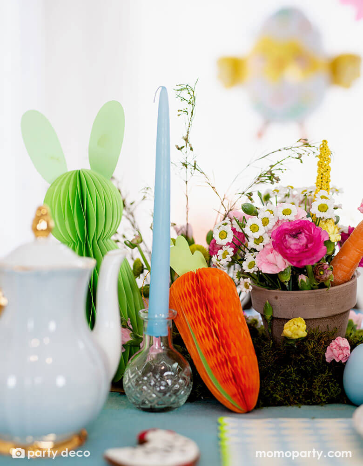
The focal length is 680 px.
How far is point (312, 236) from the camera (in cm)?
66.9
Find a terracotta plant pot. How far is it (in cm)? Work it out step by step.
Position in the image: (307, 307)
Opposite edges: (253, 307), (355, 304)
Size in the image = √((355 − 253)² + (307 − 304)²) = 102 px
Real size ≈ 10.6 cm
Distance from the camera = focal length × real size ÷ size in the image = 680 × 10.6 ÷ 102 = 70.7 cm
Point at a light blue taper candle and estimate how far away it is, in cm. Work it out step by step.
Position in the image: (160, 225)
Opposite edges: (158, 335), (164, 87)
Size in the image = √((164 − 158)² + (335 − 87)²) = 248 px
Real size ≈ 23.3 cm
Distance from the camera = focal length × real size ÷ size in the image = 680 × 23.3 ÷ 248 = 63.9 cm
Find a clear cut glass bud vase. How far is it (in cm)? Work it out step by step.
Position in the image: (157, 373)
Opposite edges: (146, 309), (157, 410)
Size in the image = √((157 − 146)² + (410 − 309)²) = 102 px
Real size ≈ 9.6 cm
Distance from the camera = focal length × real size ÷ size in the image = 680 × 9.6 ÷ 102 = 64.0 cm
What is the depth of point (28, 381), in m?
0.531
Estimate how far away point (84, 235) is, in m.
0.696
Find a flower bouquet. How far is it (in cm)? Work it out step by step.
Position in the image: (290, 256)
Opposite edges: (276, 188), (305, 334)
Size in the image = √((305 − 276)² + (334 − 188)²) = 149 px
Real size ≈ 15.7 cm
Distance from the camera = focal length × real size ÷ size in the image = 680 × 15.7 ÷ 149 = 71.7 cm
